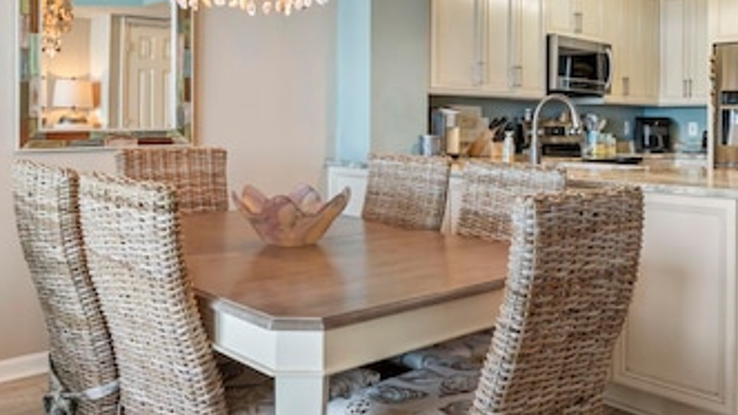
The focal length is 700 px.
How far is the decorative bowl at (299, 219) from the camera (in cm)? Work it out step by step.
Edge pixels: (233, 194), (350, 197)
Actual size ≈ 34.9 cm
Size in pixels = sqrt((350 - 233)^2 + (197 - 194)^2) = 117 px
Depth = focal length * actual size / size in pixels = 700 * 34.9 / 117 = 208.8 cm
